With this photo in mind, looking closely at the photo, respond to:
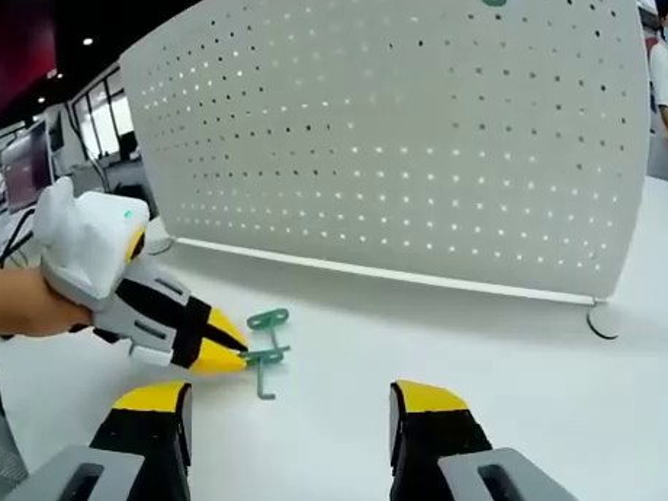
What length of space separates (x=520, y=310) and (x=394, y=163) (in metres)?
0.207

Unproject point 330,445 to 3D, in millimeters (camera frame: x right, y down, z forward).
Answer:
(2, 141, 191)

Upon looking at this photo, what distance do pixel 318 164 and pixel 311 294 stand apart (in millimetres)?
147

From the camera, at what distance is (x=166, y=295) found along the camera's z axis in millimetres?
221

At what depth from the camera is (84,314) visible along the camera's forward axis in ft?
0.534

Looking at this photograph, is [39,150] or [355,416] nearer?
[355,416]

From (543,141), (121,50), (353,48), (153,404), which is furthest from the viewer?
(121,50)

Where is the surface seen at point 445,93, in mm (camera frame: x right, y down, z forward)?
(104, -138, 238)

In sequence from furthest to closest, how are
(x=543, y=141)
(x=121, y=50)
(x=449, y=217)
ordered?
(x=121, y=50), (x=449, y=217), (x=543, y=141)

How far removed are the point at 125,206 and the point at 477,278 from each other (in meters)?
0.337

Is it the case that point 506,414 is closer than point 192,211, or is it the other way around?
point 506,414

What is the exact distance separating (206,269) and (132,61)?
37.0 centimetres

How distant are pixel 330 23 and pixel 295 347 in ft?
1.039

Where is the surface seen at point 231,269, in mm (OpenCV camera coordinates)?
(-144, 27, 418)

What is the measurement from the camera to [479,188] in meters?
0.270

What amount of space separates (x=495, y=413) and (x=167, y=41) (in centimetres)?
55.9

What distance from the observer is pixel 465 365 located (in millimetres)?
240

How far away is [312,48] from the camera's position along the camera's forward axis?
0.259 metres

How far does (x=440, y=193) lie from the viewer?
0.951ft

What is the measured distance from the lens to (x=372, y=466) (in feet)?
0.566

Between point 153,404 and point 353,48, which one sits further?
point 353,48

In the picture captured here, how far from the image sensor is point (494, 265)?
30.1 centimetres

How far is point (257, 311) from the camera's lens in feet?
1.095
